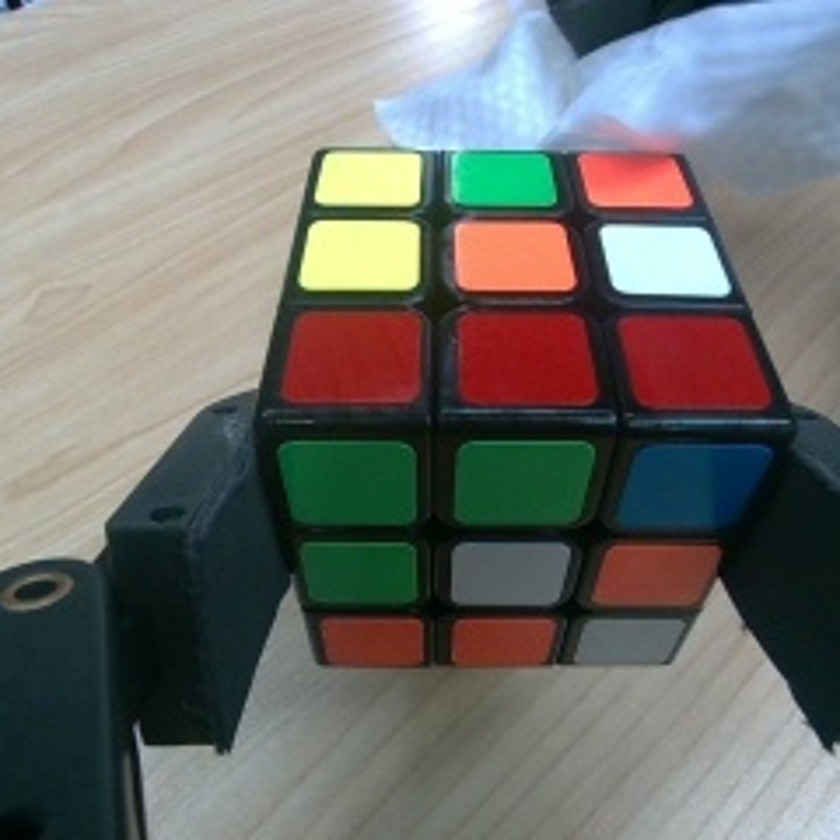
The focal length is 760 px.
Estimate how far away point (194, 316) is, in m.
0.23
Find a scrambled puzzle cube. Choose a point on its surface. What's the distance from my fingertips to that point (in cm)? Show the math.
Where the fingertips would meet: at (498, 471), depth ≈ 11.4 cm
Scrambled puzzle cube: at (523, 425), depth ≈ 7.2 cm
Forward = object depth - fingertip depth = 7.2 - 11.4 = -4.2 cm
Right of the fingertips ≈ -0.1 cm
Down from the fingertips ≈ -0.7 cm
Distance = √(forward² + right² + down²) = √((-4.2)² + (-0.1)² + (-0.7)²) = 4.3 cm
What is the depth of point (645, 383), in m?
0.07
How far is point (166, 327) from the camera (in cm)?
22.5
